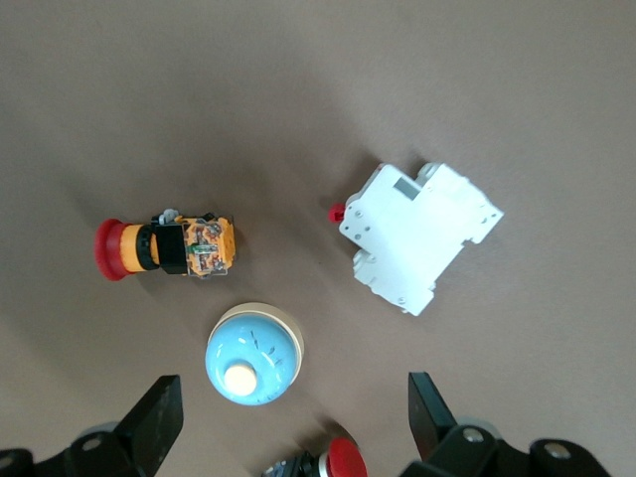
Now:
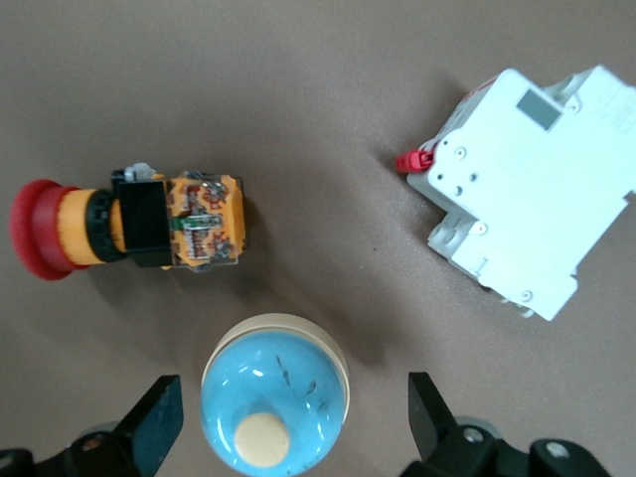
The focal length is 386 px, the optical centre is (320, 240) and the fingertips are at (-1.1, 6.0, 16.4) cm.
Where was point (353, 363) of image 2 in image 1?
[306, 336]
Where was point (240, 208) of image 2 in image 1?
[231, 235]
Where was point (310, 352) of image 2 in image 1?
[272, 328]
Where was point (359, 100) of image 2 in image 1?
[309, 165]
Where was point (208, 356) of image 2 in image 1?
[212, 328]
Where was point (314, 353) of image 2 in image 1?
[275, 329]
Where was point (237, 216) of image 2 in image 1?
[228, 243]
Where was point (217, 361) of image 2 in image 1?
[216, 332]
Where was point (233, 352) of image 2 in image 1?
[225, 327]
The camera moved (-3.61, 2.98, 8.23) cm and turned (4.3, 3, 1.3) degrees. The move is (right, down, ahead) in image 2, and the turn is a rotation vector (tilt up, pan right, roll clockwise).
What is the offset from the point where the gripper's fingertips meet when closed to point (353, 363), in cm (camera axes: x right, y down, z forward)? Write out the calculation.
Match in image 1: (306, 336)
Lens distortion: small
Corrected for the turn = (306, 336) rotated by (-4.3, -3, -1.3) degrees = (288, 368)
Disparity in x = 288 - 353 = -65 px
Pixels from centre = 288 - 320 = -32 px
Depth = (focal length * move right - pixels from centre * move ahead) / disparity = (386 * (-3.61) - (-32) * 8.23) / (-65) = (-1393.46 - (-263.36)) / (-65) = -1130.1 / (-65) = 17.4 cm
Right of the camera = (x - centre x) * depth / focal length = (353 - 320) * 17.4 / 386 = 1.5 cm
Down from the camera = (y - centre y) * depth / focal length = (363 - 240) * 17.4 / 386 = 5.5 cm
Offset = (right, down, depth) - fingertips = (1.5, 5.5, 17.4) - (-1.1, 6.0, 16.4) = (2.6, -0.5, 1.0) cm
Is that point where the fingertips would close? maybe
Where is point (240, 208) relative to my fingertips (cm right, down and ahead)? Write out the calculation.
Match in image 1: (231, 235)
Lens distortion: small
Corrected for the turn = (231, 235) rotated by (-4.3, -3, -1.3) degrees = (209, 266)
Disparity in y = 266 - 208 = 58 px
Pixels from centre = 266 - 240 = 26 px
Depth = (focal length * move down - pixels from centre * move ahead) / disparity = (386 * 2.98 - 26 * 8.23) / 58 = (1150.28 - 213.98) / 58 = 936.3 / 58 = 16.1 cm
Right of the camera = (x - centre x) * depth / focal length = (240 - 320) * 16.1 / 386 = -3.3 cm
Down from the camera = (y - centre y) * depth / focal length = (208 - 240) * 16.1 / 386 = -1.3 cm
Offset = (right, down, depth) - fingertips = (-3.3, -1.3, 16.1) - (-1.1, 6.0, 16.4) = (-2.2, -7.3, -0.3) cm
Is that point where the fingertips would close? no
